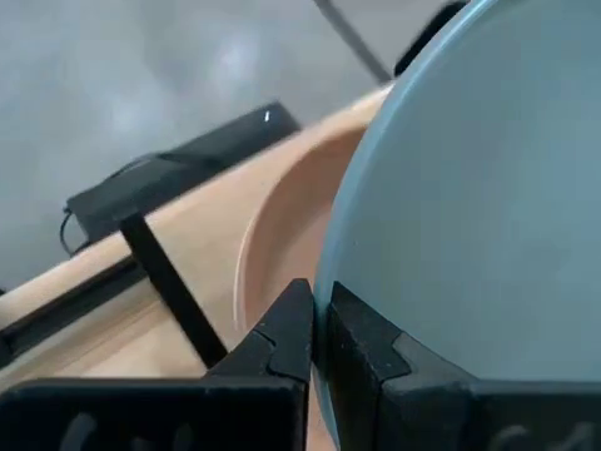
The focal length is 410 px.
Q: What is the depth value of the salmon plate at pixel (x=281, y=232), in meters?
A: Somewhere near 0.191 meters.
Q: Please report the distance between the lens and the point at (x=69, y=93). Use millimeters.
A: I'd say 1239 millimeters.
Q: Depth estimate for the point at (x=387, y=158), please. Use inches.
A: Roughly 4.2 inches from the viewpoint.
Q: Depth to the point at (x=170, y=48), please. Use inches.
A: That's 54.6 inches.
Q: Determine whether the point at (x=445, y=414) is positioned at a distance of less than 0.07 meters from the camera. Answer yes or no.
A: yes
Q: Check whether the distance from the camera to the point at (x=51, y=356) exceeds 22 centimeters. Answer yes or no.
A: yes
